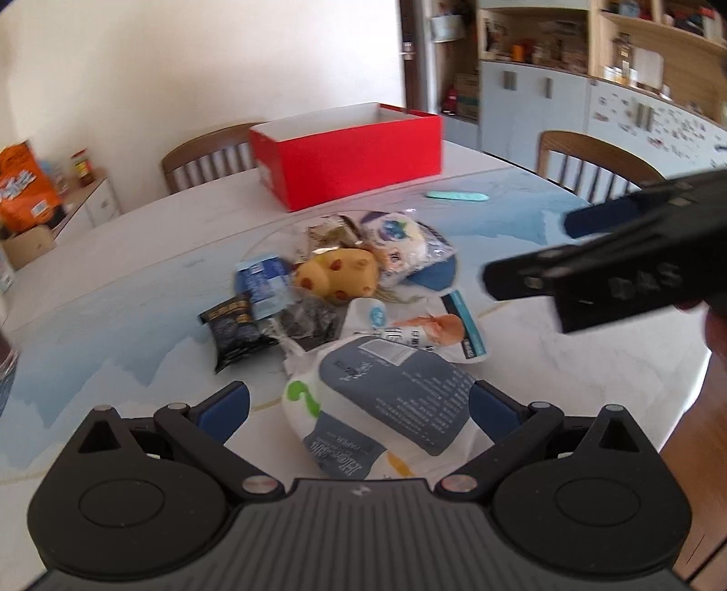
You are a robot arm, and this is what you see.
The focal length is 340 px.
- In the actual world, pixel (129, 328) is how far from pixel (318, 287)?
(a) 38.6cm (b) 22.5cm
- b
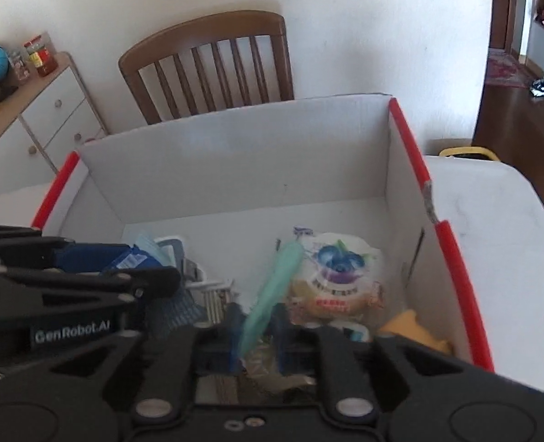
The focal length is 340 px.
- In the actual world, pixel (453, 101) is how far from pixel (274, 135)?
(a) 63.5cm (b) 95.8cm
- b
